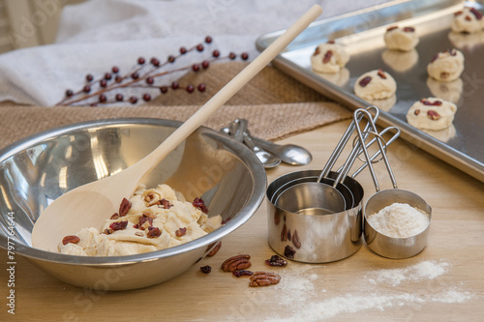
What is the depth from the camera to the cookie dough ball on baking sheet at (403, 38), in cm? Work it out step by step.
Edge pixels: (383, 38), (419, 38)
Physical size parallel to the image plane ≈ 4.8 cm
Apparent size = 419 − 383 = 36 px
Focal length ≈ 1040 px
Distance = focal length × physical size / apparent size = 1040 × 4.8 / 36 = 138.7 cm
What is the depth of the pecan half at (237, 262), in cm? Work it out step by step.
Edge pixels: (220, 267), (250, 261)
Physical size parallel to the image plane ≈ 2.9 cm
Apparent size = √((250 − 220)² + (267 − 261)²) = 31 px
Distance = focal length × physical size / apparent size = 1040 × 2.9 / 31 = 97.3 cm
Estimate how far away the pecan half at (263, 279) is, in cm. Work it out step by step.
Edge pixels: (249, 278), (280, 278)
Physical size parallel to the image plane ≈ 2.9 cm
Apparent size = 280 − 249 = 31 px
Distance = focal length × physical size / apparent size = 1040 × 2.9 / 31 = 97.3 cm
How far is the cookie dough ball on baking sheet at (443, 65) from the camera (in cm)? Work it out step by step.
Edge pixels: (427, 65), (464, 65)
Physical size parallel to the image plane ≈ 4.7 cm
Apparent size = 464 − 427 = 37 px
Distance = focal length × physical size / apparent size = 1040 × 4.7 / 37 = 132.1 cm
